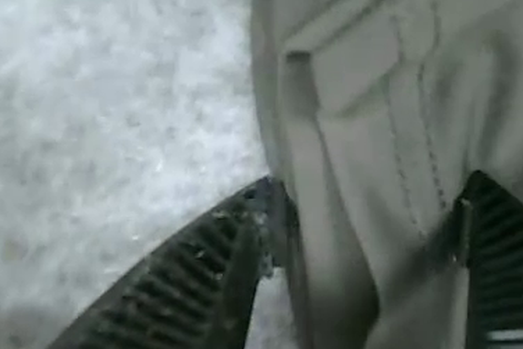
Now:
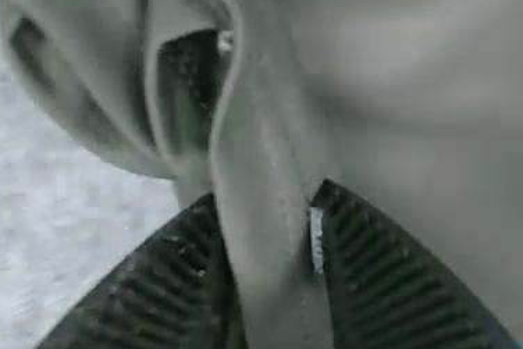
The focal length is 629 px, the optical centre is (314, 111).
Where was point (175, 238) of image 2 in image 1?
on the gripper
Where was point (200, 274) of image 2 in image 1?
on the gripper
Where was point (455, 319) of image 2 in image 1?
on the gripper
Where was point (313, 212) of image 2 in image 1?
moved
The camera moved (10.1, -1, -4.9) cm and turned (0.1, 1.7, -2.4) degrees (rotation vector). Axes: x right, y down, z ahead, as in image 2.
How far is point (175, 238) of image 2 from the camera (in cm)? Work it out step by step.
In image 1: it moves with the camera, so can't triangulate
Depth by eye ≈ 10.9 cm
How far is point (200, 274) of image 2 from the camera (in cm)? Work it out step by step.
In image 1: it moves with the camera, so can't triangulate
Depth by eye ≈ 10.2 cm
